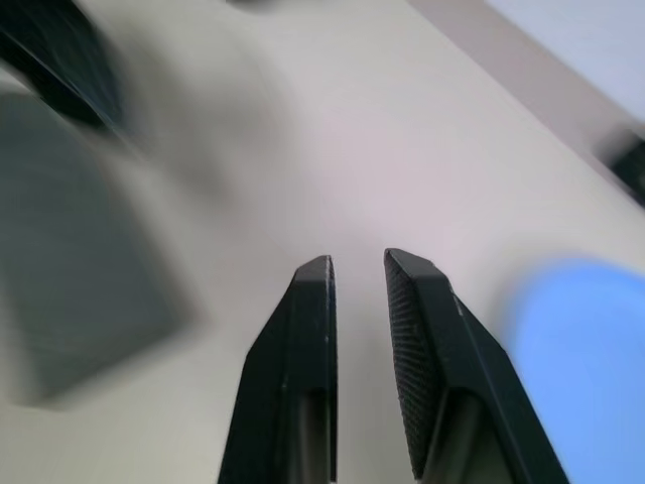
Estimate the distance that separates pixel x=431, y=287 and pixel x=443, y=310. Report lengths in inches.
0.2
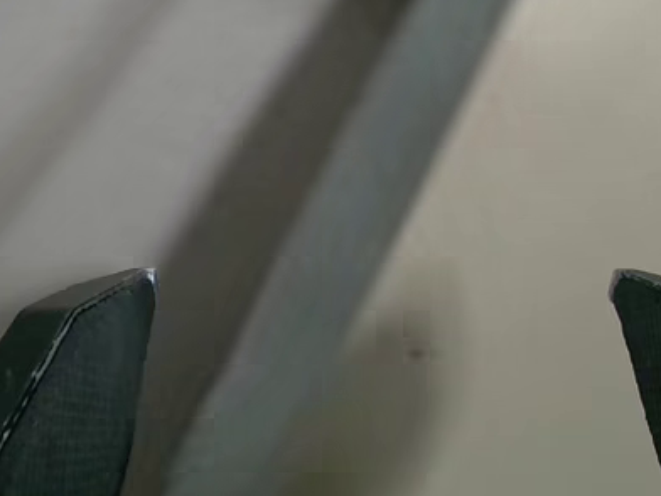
Estimate the distance that separates pixel x=132, y=196 and pixel x=105, y=402. Report lengths in inches.
2.2
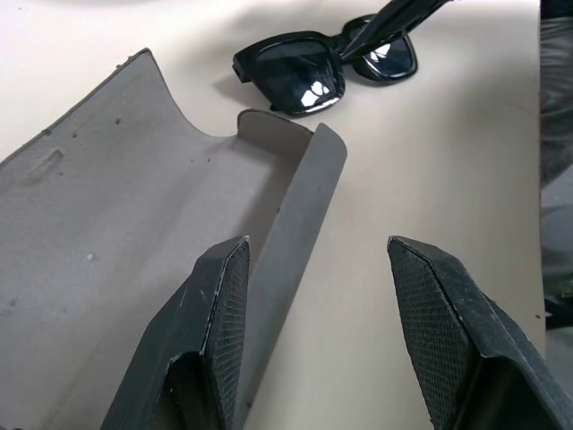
Estimate the distance that separates pixel x=207, y=376 and pixel x=70, y=133. Report lengths in inches.
4.7
